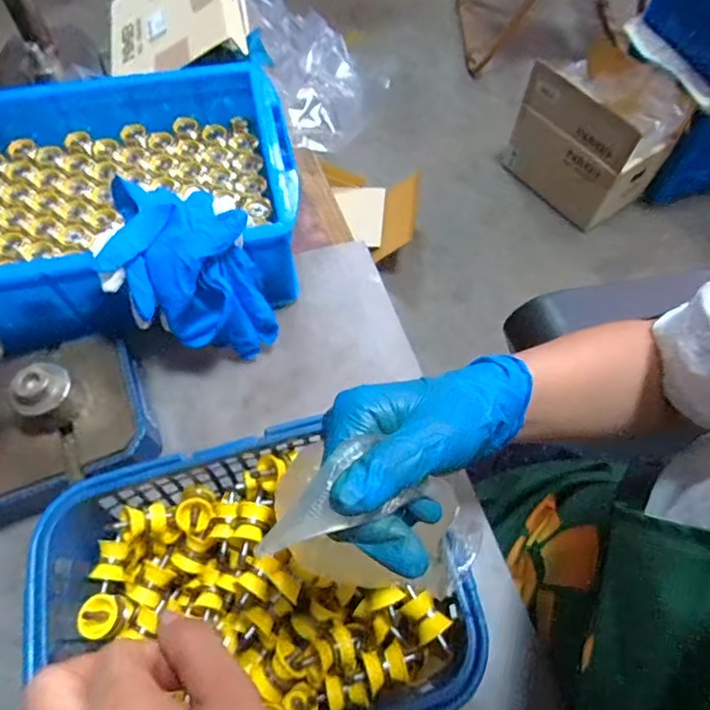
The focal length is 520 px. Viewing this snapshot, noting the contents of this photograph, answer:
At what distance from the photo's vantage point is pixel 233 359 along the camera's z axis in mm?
488

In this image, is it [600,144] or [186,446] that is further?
[600,144]

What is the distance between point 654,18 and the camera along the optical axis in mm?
1089

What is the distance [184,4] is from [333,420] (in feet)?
2.126

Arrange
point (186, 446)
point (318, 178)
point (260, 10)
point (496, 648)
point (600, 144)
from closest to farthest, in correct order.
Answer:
point (496, 648) < point (186, 446) < point (318, 178) < point (260, 10) < point (600, 144)

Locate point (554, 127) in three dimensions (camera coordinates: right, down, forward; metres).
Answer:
(0.453, -0.517, 1.175)

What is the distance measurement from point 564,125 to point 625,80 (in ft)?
0.630

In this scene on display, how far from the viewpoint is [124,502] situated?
1.130 feet

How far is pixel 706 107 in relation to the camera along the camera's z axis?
107.2 centimetres

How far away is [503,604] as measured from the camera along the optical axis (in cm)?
39.7

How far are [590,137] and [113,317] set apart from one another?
3.593ft

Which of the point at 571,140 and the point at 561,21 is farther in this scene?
the point at 561,21

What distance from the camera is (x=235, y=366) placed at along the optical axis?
48.6 centimetres

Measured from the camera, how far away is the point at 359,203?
1.313m

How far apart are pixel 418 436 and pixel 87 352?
33.2cm

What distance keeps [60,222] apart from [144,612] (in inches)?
14.04

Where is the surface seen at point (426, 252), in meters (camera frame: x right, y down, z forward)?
(0.175, -0.250, 1.263)

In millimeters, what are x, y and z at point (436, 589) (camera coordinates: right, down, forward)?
(47, 136, 301)

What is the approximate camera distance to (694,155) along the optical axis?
45.59 inches

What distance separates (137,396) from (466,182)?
1.136m

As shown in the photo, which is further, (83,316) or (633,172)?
(633,172)

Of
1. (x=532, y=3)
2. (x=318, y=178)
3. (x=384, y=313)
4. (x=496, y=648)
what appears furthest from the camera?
(x=532, y=3)

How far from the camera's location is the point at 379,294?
52.6 centimetres
